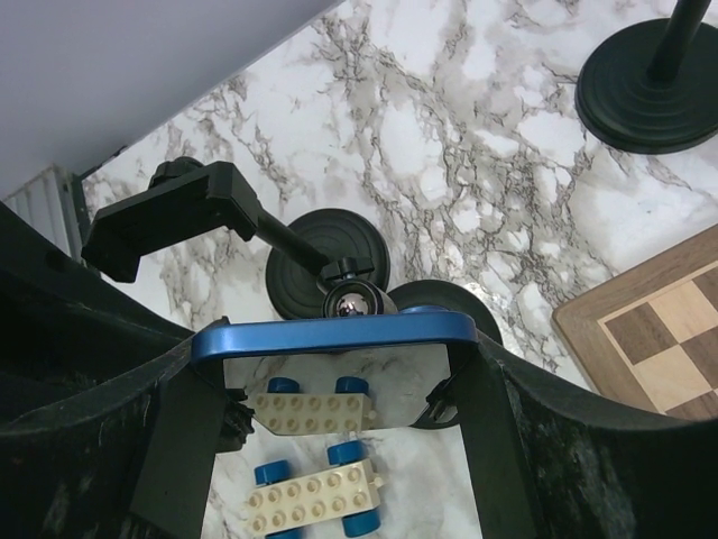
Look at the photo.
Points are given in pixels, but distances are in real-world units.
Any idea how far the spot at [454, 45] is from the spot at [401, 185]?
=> 5.9 in.
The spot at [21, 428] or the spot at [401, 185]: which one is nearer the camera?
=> The spot at [21, 428].
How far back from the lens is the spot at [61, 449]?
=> 2.5 in.
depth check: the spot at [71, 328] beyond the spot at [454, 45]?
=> No.
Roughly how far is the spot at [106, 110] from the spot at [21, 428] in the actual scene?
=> 21.8 in.
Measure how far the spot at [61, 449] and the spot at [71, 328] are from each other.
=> 4.2 in.
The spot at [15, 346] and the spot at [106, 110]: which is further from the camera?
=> The spot at [106, 110].
